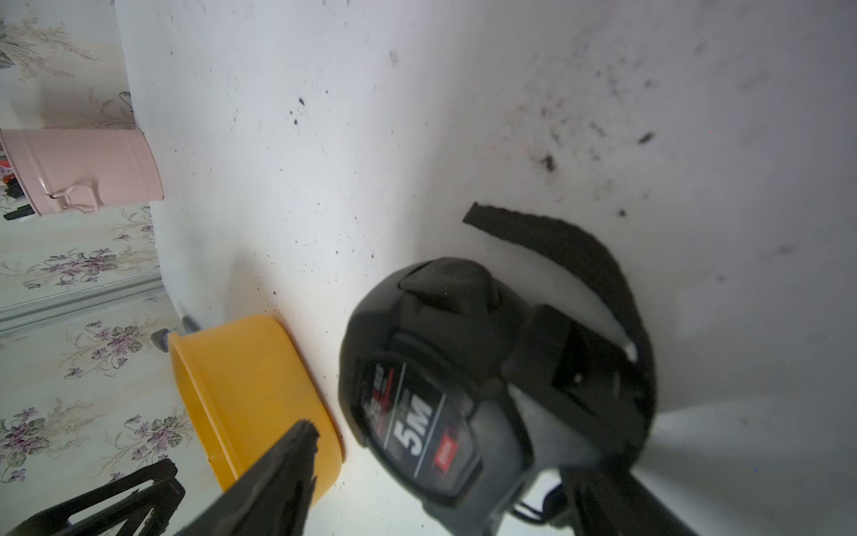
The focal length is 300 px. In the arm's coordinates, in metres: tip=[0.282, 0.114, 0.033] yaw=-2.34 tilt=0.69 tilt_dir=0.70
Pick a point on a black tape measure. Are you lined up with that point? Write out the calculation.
Black tape measure: at (486, 393)
Spot straight below the gripper: (433, 437)
Error right in the image ~ 0.021 m
Error up in the image ~ 0.036 m
Image right, in the arm's axes = (cos(yaw), sin(yaw)) = (cos(-2.34), sin(-2.34)) = (-0.696, -0.718)
Image up, in the arm's axes = (-sin(yaw), cos(yaw)) = (0.718, -0.696)
Move = error right * image right + error up * image up = 0.021 * (-0.696, -0.718) + 0.036 * (0.718, -0.696) = (0.011, -0.040) m
Goal = tip + move = (0.282, 0.114) + (0.011, -0.040) = (0.293, 0.074) m
Length of the move = sqrt(0.011**2 + (-0.040)**2) = 0.041 m
Lined up (within 0.02 m)? 0.041 >= 0.02, so no
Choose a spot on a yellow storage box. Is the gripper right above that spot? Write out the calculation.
Yellow storage box: at (245, 384)
Spot straight below the gripper: (433, 437)
Error right in the image ~ -0.150 m
Error up in the image ~ -0.061 m, ignoring height (the point only appears above the landing spot because of the viewpoint)
Image right, in the arm's axes = (cos(yaw), sin(yaw)) = (cos(-2.34), sin(-2.34)) = (-0.696, -0.718)
Image up, in the arm's axes = (-sin(yaw), cos(yaw)) = (0.718, -0.696)
Move = error right * image right + error up * image up = -0.150 * (-0.696, -0.718) + (-0.061) * (0.718, -0.696) = (0.061, 0.150) m
Goal = tip + move = (0.282, 0.114) + (0.061, 0.150) = (0.343, 0.264) m
Length of the move = sqrt(0.061**2 + 0.150**2) = 0.162 m
Lined up (within 0.02 m)? 0.162 >= 0.02, so no
